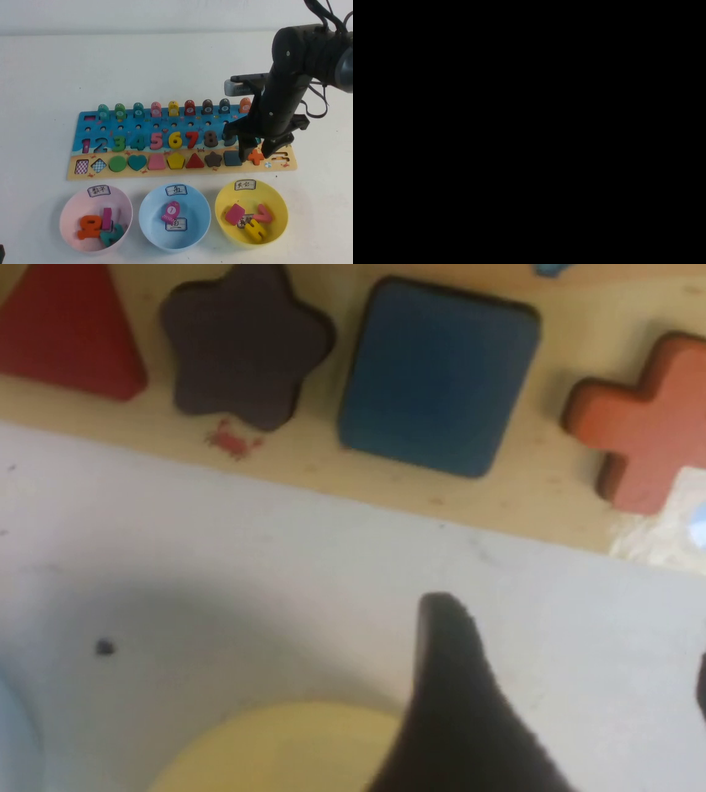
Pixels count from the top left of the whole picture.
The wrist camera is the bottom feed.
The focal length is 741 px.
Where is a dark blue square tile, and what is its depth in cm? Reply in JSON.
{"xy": [435, 375], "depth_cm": 14.9}
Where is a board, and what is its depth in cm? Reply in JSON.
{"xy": [435, 499], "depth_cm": 16.7}
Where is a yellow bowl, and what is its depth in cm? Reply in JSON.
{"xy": [277, 748], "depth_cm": 19.4}
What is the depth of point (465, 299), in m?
0.144
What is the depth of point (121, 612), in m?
0.191
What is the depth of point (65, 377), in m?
0.161
